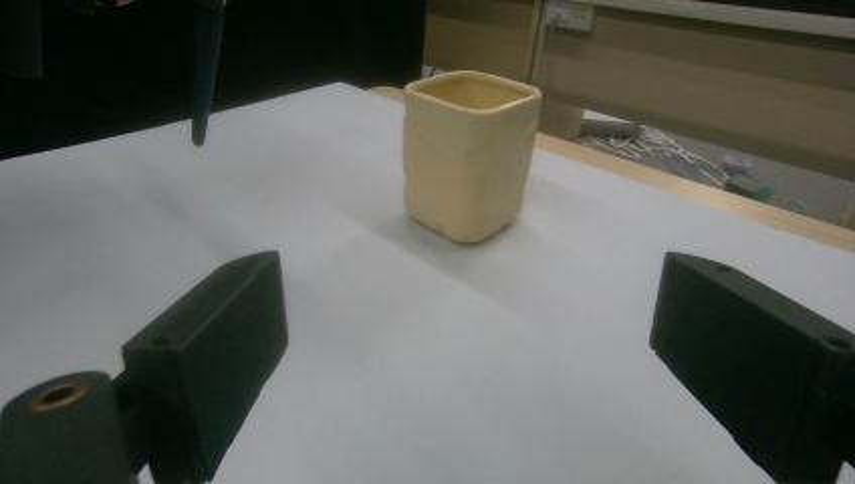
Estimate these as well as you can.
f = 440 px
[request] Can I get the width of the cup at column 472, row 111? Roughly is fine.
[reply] I'd put it at 97 mm.
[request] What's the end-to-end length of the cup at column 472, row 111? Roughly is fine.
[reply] close to 138 mm
